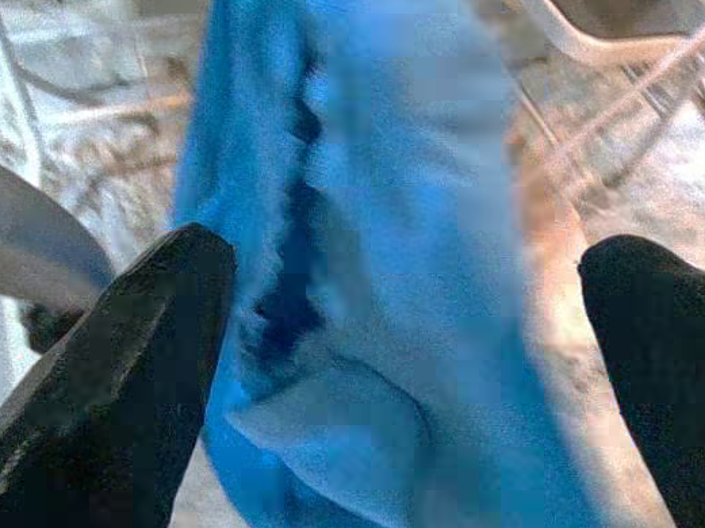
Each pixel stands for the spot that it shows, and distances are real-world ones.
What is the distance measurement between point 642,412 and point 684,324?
1.8 cm

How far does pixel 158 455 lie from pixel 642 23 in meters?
1.02

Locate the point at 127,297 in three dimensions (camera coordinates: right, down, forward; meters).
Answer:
(-0.029, 0.004, 0.073)

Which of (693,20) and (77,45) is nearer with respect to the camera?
(693,20)

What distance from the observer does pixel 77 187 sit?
99.1 cm

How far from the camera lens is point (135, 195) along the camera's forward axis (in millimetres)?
1004

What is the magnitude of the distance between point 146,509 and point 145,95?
1185mm

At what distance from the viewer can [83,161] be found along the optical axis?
3.344 feet

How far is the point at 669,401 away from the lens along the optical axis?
7.8cm

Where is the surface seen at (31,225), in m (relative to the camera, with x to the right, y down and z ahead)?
(-0.249, -0.030, 0.434)

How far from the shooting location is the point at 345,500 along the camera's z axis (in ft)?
0.40

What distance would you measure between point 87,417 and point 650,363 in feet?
0.26

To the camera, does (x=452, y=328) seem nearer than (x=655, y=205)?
Yes

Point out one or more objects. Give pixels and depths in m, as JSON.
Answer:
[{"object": "blue cloth", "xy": [344, 198], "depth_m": 0.110}]

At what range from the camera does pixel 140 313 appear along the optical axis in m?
0.07

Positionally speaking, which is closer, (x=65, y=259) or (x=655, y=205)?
(x=65, y=259)

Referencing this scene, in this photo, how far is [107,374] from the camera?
0.211 feet

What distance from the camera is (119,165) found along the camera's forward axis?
1029 millimetres
